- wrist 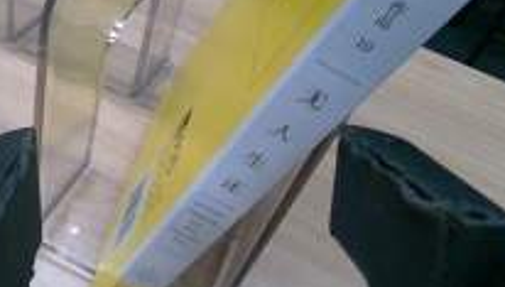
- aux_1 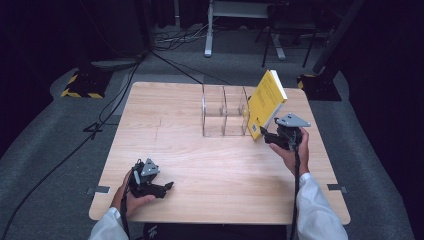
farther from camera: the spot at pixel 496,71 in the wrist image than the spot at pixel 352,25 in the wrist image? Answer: yes
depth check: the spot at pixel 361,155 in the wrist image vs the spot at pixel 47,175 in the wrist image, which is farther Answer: spot at pixel 47,175 in the wrist image
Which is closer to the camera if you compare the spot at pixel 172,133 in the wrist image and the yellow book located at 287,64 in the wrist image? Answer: yellow book located at 287,64 in the wrist image
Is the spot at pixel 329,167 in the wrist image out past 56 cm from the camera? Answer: no
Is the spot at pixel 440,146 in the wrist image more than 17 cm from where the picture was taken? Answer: yes
